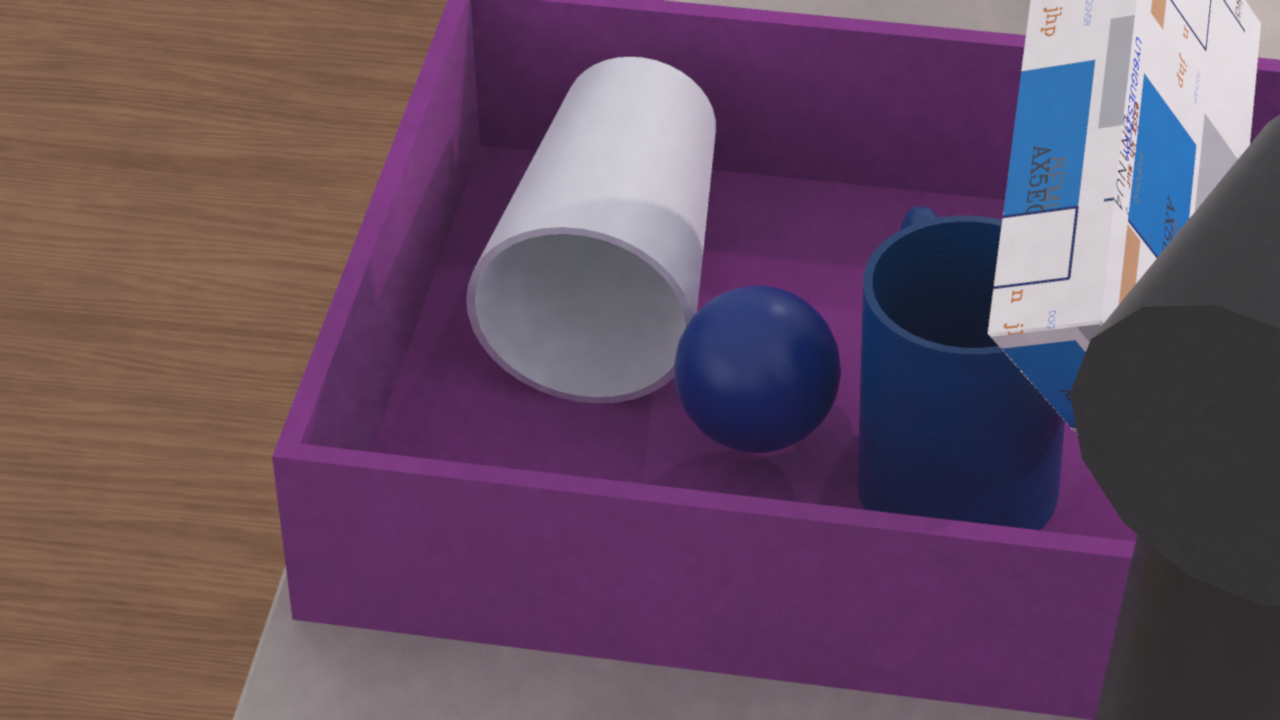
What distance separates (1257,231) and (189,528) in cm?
189.2

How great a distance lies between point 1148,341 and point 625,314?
1.893 feet

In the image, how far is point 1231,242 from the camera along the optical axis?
0.706 meters

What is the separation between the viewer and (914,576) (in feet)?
3.634

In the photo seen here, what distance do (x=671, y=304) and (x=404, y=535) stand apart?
16.6 centimetres

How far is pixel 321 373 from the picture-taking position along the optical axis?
1155 millimetres

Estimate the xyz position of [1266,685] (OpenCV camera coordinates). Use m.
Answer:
(0.136, 0.071, 0.767)

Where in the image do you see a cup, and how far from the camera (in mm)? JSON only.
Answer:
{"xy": [619, 192], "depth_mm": 1214}

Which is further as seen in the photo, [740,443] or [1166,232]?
[740,443]

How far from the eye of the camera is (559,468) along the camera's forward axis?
4.013 feet

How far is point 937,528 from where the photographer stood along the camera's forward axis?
1.096 meters

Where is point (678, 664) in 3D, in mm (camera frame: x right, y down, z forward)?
(13, 100, 1155)

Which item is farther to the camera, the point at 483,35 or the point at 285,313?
the point at 285,313

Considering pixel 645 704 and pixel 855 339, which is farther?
pixel 855 339

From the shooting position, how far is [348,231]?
2.780 metres

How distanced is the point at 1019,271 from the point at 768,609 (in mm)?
137

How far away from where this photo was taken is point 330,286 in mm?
2732

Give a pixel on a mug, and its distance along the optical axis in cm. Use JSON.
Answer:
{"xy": [948, 398], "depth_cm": 114.0}

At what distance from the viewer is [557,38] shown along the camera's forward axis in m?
1.315
